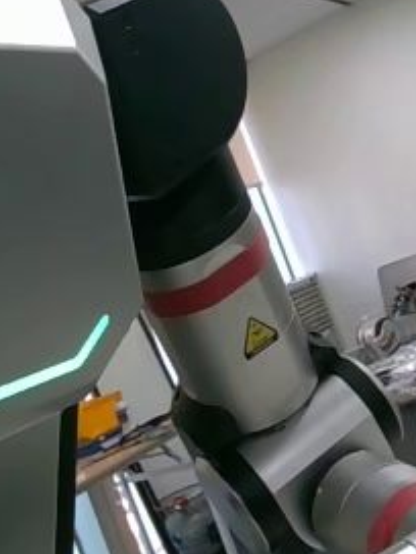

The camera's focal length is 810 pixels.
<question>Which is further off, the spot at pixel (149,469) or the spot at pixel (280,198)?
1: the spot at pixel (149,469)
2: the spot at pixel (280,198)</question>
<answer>2</answer>
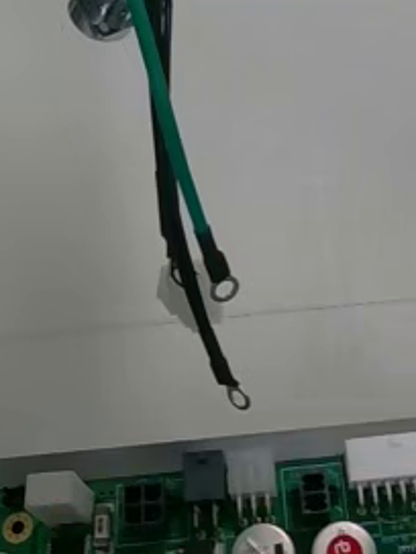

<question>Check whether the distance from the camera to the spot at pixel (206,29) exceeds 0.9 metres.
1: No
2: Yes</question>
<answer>1</answer>
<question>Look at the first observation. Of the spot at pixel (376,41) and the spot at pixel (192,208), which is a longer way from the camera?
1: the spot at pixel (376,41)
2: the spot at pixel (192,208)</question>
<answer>1</answer>
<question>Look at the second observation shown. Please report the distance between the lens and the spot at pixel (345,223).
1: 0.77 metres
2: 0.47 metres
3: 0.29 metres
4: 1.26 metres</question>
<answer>2</answer>
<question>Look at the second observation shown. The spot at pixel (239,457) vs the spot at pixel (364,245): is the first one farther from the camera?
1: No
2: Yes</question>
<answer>1</answer>
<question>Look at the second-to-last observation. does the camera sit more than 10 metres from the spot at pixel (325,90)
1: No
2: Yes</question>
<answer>1</answer>
